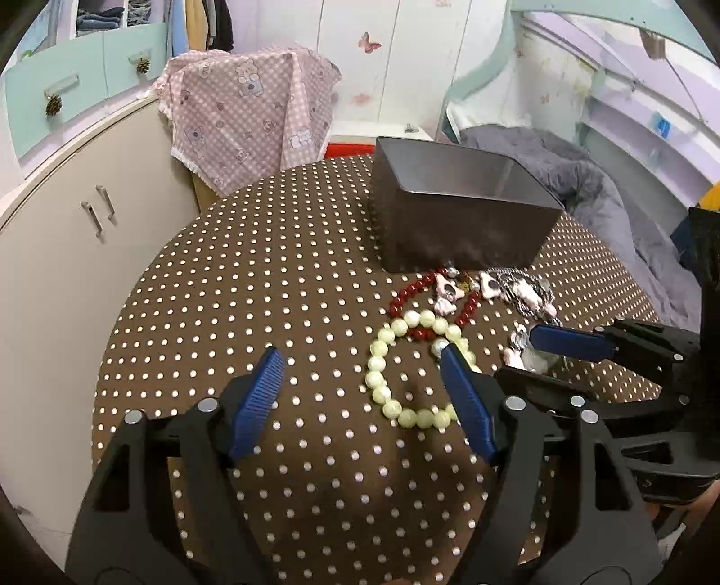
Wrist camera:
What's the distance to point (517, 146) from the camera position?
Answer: approximately 112.3 centimetres
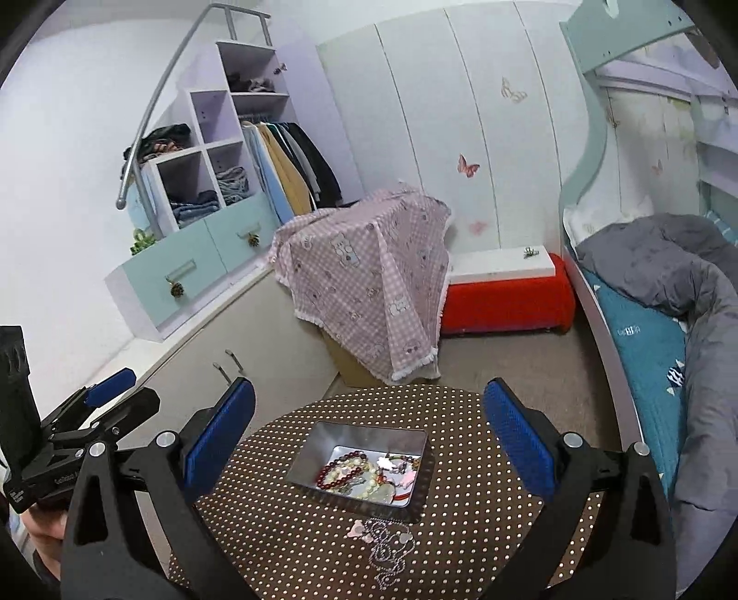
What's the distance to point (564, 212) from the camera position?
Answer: approximately 119.2 centimetres
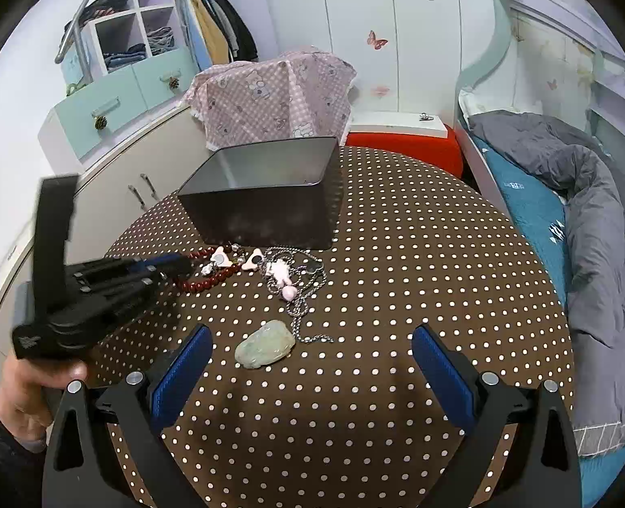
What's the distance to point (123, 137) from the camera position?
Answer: approximately 66.8 centimetres
